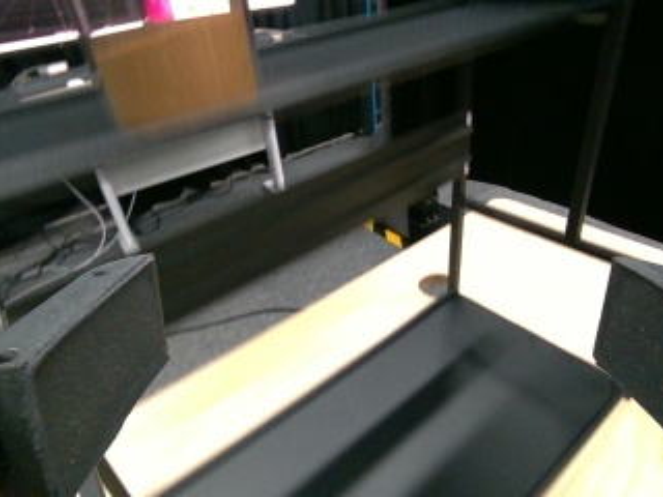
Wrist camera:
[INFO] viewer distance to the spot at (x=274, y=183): 2.2 metres
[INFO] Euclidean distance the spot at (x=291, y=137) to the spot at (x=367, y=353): 2.3 metres
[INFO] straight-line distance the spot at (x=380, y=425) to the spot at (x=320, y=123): 2.4 metres
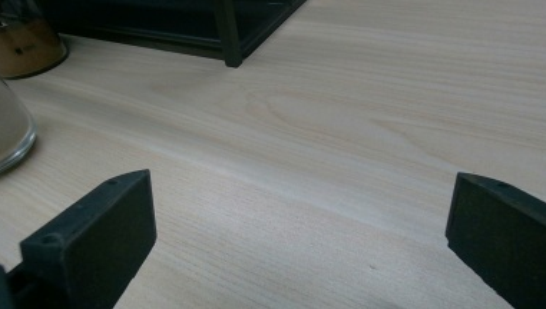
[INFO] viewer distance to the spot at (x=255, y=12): 0.4 metres
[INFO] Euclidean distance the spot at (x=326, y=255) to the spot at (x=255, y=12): 0.3 metres
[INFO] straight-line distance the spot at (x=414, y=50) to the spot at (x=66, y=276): 0.3 metres
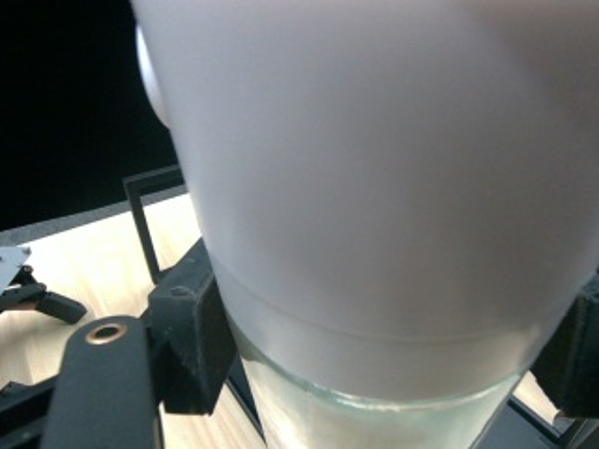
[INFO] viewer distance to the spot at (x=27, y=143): 1.2 metres
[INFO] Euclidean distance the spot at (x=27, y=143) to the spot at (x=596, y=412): 1.4 metres
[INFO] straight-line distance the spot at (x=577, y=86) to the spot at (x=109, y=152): 1.4 metres
